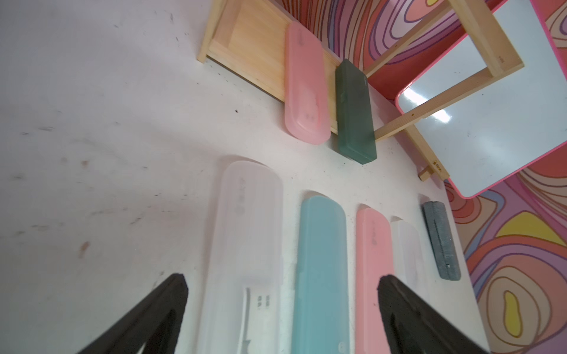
I need the actual distance from the spot at pixel (324, 162) to the point near (441, 242), not the on-screen one. In centimeters, please. Digits only.
=> 34.8
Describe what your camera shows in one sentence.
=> Several long, flat cases in white, teal and pink lie on a white surface, with a wooden stand, a pink and a dark green item, a whiteboard and a colourful swirly backdrop behind them.
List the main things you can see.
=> Long flat cases, wooden stand, whiteboard, dark blocks, patterned backdrop
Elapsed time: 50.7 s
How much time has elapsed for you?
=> 50.7 s
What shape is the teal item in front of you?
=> It is a long, flat rectangle with rounded corners.
Which has the larger depth value, the point near (441, 242) or the spot at pixel (324, 162)?
=> point near (441, 242)
Give me the range from the camera to the spot at pixel (394, 184). In centimeters, please. Digits only.
=> 45.1
